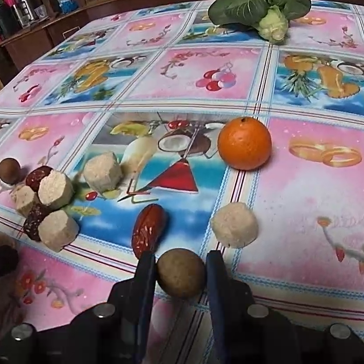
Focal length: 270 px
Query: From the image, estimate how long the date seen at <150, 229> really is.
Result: 31 millimetres.
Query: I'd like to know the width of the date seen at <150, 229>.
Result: 16 millimetres.
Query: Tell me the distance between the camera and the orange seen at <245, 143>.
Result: 153 millimetres.
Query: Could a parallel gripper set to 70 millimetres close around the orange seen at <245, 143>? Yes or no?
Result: Yes.
